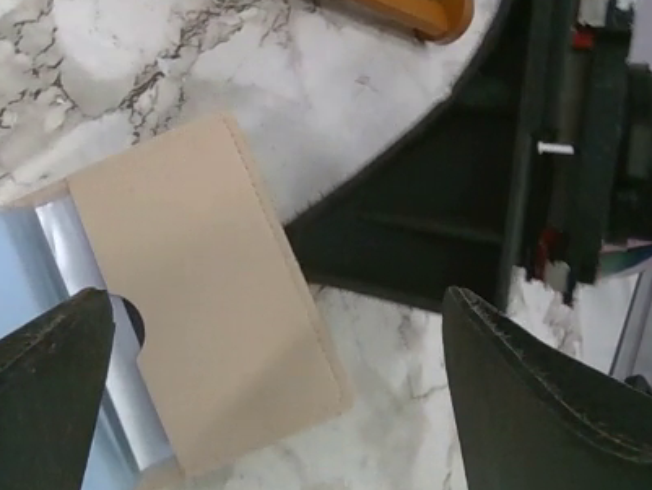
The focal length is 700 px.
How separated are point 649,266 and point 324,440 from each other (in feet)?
1.326

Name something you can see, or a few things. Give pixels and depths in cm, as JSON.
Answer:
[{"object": "card holder", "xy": [200, 274], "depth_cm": 21.3}]

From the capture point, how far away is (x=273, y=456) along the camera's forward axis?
0.271 metres

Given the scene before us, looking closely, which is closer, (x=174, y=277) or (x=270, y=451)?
(x=174, y=277)

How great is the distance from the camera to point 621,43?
0.659 feet

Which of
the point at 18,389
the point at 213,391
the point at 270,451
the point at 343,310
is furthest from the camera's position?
the point at 343,310

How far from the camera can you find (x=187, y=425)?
0.209 metres

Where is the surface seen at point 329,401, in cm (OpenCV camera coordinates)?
(0.1, 4.7, 21.7)

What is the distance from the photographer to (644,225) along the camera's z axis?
22.0 centimetres

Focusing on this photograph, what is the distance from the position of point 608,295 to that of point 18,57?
1.426 feet

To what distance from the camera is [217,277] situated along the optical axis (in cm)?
21.4

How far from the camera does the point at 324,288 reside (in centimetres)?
32.0

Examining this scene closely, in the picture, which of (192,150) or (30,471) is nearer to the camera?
(30,471)

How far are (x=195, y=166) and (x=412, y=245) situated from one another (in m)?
0.071

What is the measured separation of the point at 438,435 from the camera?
1.119 feet

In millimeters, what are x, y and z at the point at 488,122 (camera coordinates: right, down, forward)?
(46, -35, 199)

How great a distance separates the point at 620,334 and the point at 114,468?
412 millimetres

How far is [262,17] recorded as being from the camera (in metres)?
0.356
